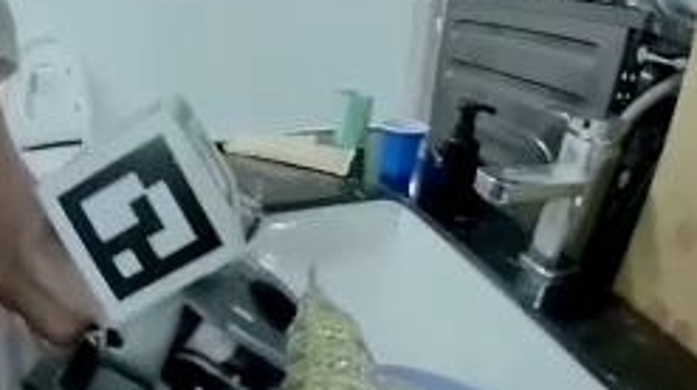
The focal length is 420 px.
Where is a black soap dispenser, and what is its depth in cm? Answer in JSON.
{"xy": [450, 196], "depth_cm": 50.9}
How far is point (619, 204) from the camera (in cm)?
70.6
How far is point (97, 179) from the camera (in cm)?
14.7
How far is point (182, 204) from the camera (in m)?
0.154
